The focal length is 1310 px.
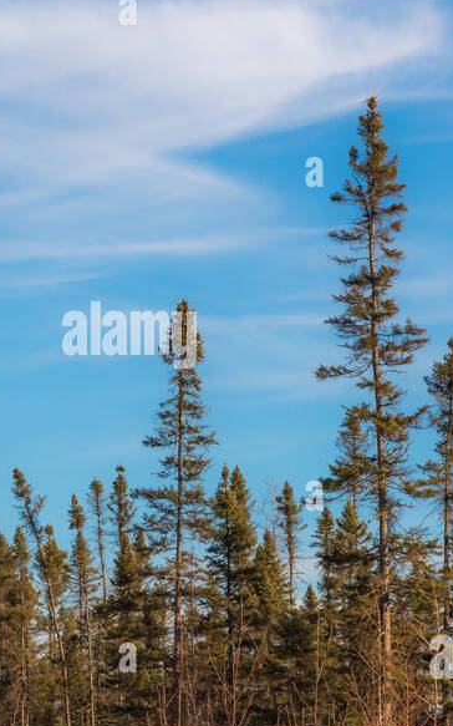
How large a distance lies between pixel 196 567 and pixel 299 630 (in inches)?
250

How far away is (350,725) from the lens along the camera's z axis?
35247 millimetres

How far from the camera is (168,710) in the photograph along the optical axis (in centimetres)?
3260

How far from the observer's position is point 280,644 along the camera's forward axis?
161 feet

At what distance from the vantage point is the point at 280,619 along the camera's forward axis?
1910 inches

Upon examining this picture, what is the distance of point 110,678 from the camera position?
46223 millimetres

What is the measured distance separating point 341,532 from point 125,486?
2822cm

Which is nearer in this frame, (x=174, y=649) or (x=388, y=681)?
(x=388, y=681)

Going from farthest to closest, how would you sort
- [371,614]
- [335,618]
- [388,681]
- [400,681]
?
[335,618] > [371,614] > [400,681] > [388,681]

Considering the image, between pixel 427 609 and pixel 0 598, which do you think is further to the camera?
pixel 0 598

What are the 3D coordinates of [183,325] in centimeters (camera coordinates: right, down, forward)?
(-147, -124, 4452)

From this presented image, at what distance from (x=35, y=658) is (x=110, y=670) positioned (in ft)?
20.6

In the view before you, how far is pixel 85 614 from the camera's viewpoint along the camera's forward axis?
2586 inches

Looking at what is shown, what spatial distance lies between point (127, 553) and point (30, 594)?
498 cm

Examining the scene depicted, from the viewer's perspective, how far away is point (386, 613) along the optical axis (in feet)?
118

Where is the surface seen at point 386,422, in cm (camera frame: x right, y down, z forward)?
(458, 174, 3813)

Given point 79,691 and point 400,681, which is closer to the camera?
point 400,681

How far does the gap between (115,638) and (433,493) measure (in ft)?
44.5

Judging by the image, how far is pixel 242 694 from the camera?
1774 inches

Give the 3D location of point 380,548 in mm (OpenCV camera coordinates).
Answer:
(4331, 5275, 37436)

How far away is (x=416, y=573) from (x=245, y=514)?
57.2 ft

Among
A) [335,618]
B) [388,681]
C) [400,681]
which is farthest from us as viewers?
[335,618]

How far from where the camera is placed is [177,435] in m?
43.8
